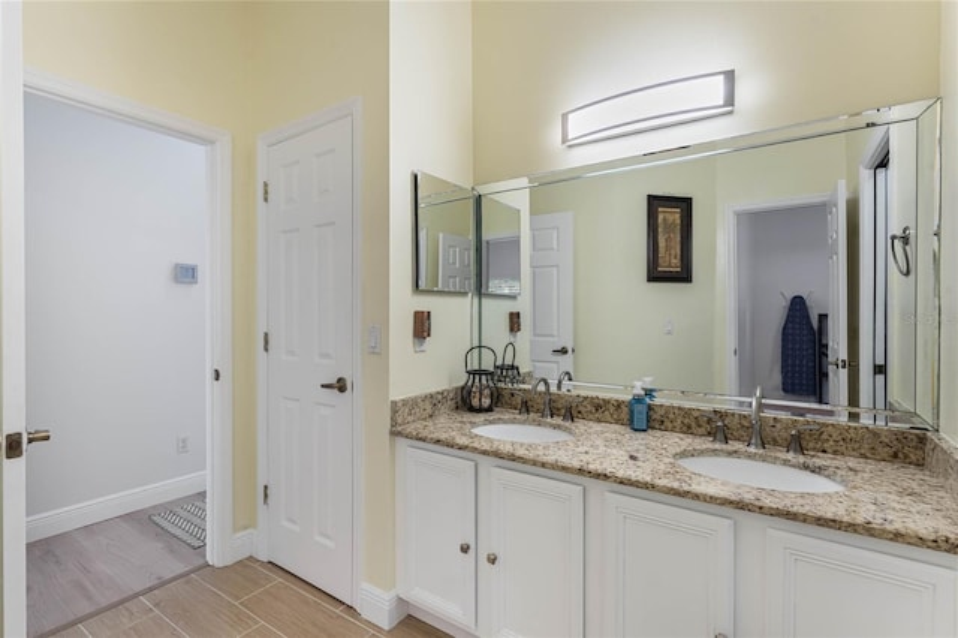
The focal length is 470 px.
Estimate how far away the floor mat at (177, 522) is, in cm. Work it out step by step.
Opposite edges: (149, 516), (206, 516)
Real size ≈ 33.9 cm
Apparent size = 206 - 149 = 57 px
Depth = focal length · real size / apparent size = 470 · 33.9 / 57 = 279.5 cm
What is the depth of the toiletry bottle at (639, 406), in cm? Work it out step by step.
Opposite edges: (639, 381), (639, 432)
Real size ≈ 19.4 cm
Apparent size = 432 - 381 = 51 px
Depth = focal length · real size / apparent size = 470 · 19.4 / 51 = 178.8 cm
